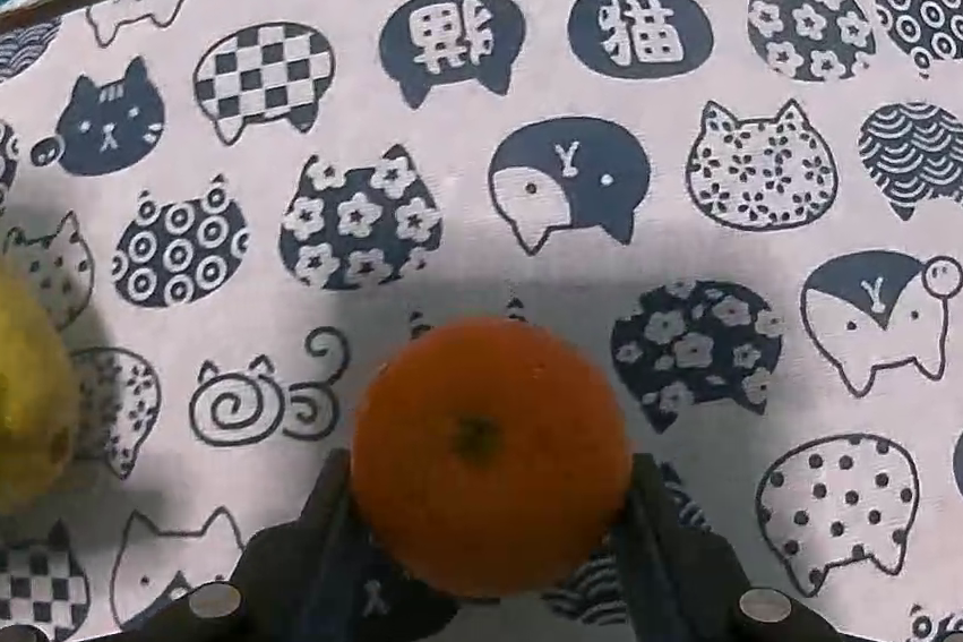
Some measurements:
Input: Please report the distance between the lens and the small orange seen at (490, 436). A rough figure will do.
Output: 0.09 m
Input: I'm wondering whether the small orange seen at (490, 436) is less wide than 0.03 m. Answer yes or no.
Output: No
